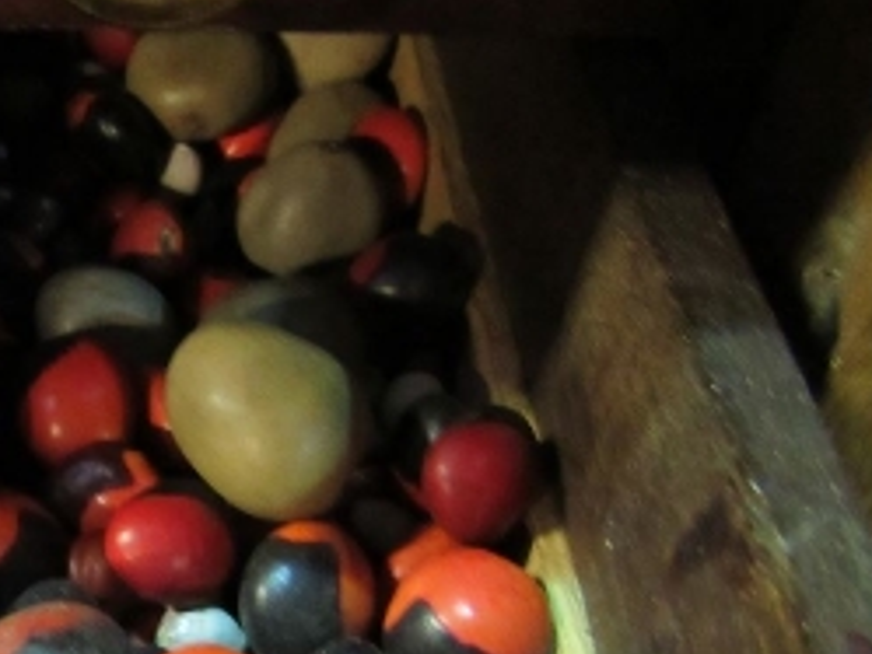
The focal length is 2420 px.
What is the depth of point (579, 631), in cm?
22.4
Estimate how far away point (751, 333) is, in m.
0.203
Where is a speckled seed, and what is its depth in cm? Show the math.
Location: (264, 417)
Endpoints: (187, 340), (341, 491)
Span in pixels = √((341 - 187)² + (491 - 340)²) = 216 px
Real span ≈ 2.1 cm
Distance from the camera = focal length · real span / span in pixels = 2420 · 2.1 / 216 = 23.5 cm
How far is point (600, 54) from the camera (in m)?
0.233
